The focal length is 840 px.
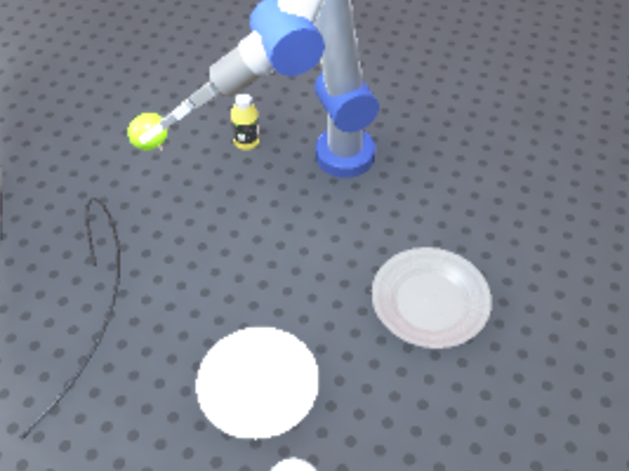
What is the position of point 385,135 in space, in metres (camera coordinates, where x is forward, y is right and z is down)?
(1.698, 0.145, -0.204)

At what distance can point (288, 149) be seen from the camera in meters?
1.676

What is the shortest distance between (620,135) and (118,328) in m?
1.043

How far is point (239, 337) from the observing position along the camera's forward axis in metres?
1.388

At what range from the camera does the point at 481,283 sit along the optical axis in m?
1.447

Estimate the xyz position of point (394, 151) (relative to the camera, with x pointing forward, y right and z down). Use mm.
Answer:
(1669, 161, -167)

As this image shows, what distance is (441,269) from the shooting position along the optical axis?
147.9cm

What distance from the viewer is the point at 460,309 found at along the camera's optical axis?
1433mm

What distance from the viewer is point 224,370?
1.365 m

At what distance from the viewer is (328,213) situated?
5.157 ft

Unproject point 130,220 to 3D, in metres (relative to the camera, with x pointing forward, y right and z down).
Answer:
(1.567, -0.338, -0.030)

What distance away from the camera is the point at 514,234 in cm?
153.6

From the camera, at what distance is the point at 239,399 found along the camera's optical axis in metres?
1.338
